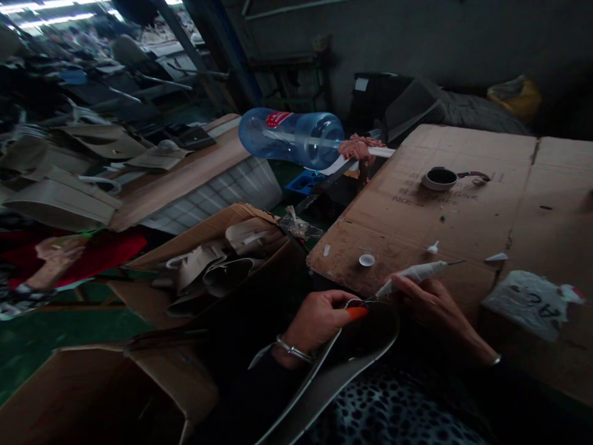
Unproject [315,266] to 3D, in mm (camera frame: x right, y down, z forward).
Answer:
(43, 127, 420)

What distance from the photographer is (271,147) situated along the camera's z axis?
83.8cm

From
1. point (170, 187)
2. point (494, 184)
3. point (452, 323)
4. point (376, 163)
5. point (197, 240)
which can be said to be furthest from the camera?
point (197, 240)

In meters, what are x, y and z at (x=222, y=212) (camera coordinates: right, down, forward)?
(-0.364, -0.066, 1.056)

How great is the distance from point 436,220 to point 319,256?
28.1 cm

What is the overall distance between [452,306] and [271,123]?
83.2cm

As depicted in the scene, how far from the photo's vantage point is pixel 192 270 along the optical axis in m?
0.940

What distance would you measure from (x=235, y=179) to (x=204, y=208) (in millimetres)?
248

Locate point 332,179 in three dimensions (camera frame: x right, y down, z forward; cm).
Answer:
(11.8, -18.1, 60.2)

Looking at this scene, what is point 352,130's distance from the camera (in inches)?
60.36

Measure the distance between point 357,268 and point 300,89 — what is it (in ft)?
6.144

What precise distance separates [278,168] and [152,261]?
4.214 ft

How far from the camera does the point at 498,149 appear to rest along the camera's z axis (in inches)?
17.68

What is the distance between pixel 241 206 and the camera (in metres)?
1.057

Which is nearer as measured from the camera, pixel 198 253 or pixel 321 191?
pixel 321 191

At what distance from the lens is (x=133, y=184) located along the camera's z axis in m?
1.073

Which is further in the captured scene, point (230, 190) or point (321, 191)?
point (230, 190)

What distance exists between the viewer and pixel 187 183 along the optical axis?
0.913 m

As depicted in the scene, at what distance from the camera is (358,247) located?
40.9cm

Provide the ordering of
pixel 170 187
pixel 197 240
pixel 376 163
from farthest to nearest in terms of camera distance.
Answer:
pixel 197 240 → pixel 170 187 → pixel 376 163

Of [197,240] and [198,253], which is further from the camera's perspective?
[197,240]

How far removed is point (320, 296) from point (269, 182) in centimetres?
108.0

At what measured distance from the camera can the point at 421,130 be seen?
0.575 m
